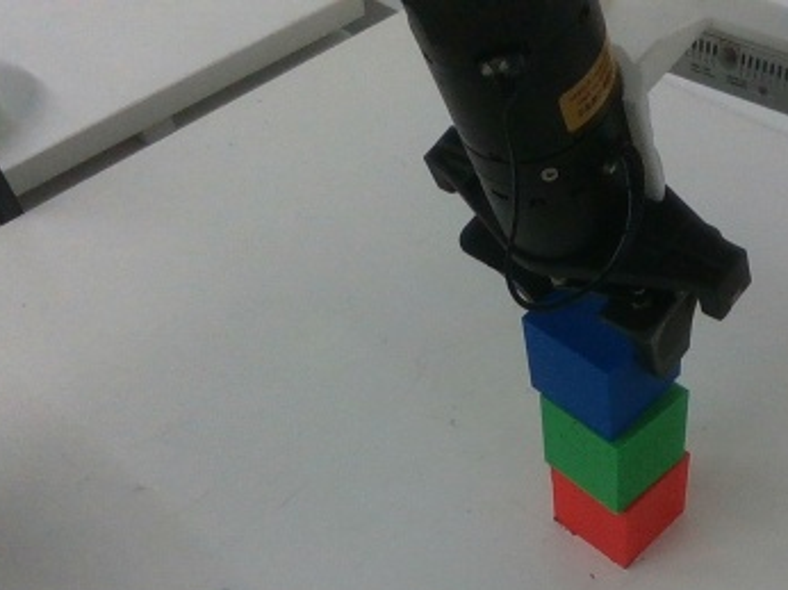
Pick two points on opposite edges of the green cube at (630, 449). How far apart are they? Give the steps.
Physical size ≈ 6.6 cm
Edges: (548, 459), (683, 444)
Size in pixels = sqrt((683 - 548)^2 + (459 - 444)^2) = 136 px
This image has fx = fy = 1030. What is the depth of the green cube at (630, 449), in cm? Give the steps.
Depth = focal length * physical size / size in pixels = 1030 * 6.6 / 136 = 50.0 cm
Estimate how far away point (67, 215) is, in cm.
74.6
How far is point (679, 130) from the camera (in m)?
0.79
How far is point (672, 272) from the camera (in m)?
0.35
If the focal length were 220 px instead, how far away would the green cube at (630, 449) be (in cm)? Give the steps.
Depth = focal length * physical size / size in pixels = 220 * 6.6 / 136 = 10.7 cm
